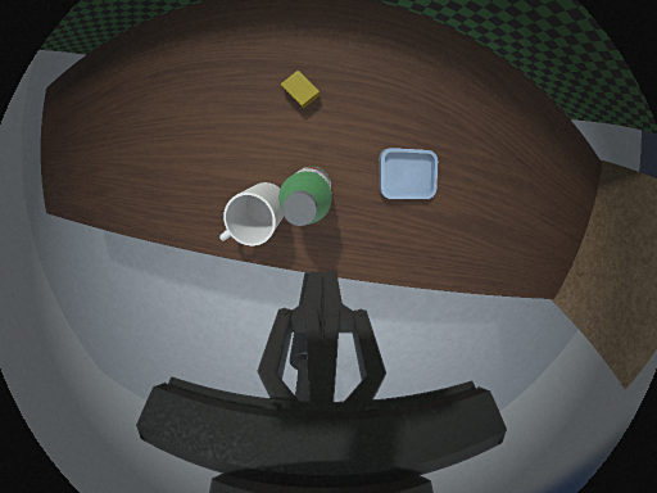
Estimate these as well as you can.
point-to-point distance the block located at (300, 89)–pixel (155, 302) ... 174.5 cm
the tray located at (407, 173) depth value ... 31.1 cm
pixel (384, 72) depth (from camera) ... 24.6 cm
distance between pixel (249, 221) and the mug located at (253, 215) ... 1.7 cm
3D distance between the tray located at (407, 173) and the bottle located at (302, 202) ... 20.6 cm
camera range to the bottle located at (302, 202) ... 18.6 cm
